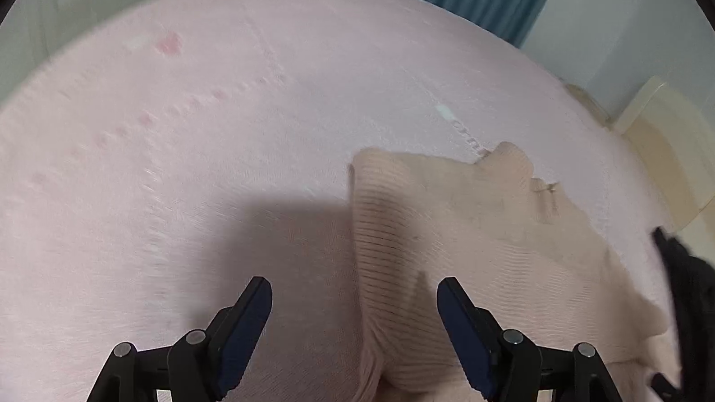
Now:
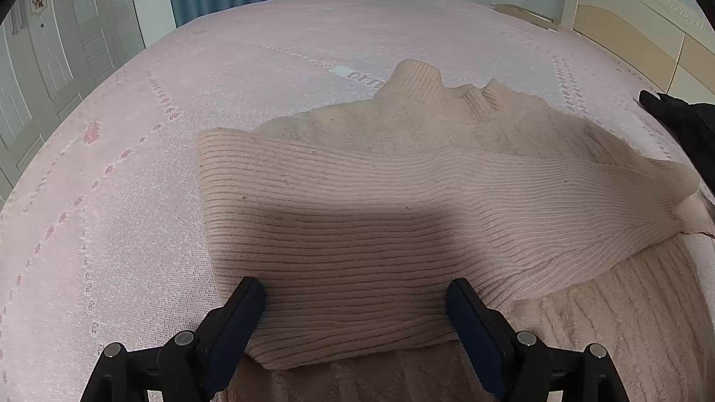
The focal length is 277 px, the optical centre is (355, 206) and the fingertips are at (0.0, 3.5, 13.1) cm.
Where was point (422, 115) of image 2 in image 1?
[510, 202]
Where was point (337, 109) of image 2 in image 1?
[450, 165]
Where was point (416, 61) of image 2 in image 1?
[518, 148]
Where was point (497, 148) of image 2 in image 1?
[548, 251]
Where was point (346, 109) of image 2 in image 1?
[456, 168]
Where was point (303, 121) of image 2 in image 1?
[426, 166]
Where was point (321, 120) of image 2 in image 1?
[438, 171]
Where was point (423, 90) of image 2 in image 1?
[516, 178]
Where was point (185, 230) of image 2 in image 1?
[302, 228]
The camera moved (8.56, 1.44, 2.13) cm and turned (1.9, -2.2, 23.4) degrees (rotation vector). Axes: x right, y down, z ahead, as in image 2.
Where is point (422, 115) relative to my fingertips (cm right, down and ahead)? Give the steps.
Match in image 1: (510, 202)
Lens distortion: too large to triangulate
Depth by eye ≈ 19.6 cm
Right of the camera ≈ 5.0 cm
Down from the camera ≈ -6.8 cm
From the fingertips = (right, down, depth) - fingertips = (5.0, -6.8, 19.6) - (0.0, 3.5, 13.1) = (5.0, -10.3, 6.5) cm
Would the fingertips close on that exact spot? no
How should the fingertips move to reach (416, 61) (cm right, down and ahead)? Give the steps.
Match in image 1: (518, 148)
Lens distortion: too large to triangulate
Depth by eye ≈ 20.4 cm
Right of the camera ≈ 5.1 cm
Down from the camera ≈ -12.1 cm
From the fingertips = (right, down, depth) - fingertips = (5.1, -12.1, 20.4) - (0.0, 3.5, 13.1) = (5.1, -15.6, 7.3) cm
Would the fingertips close on that exact spot? no
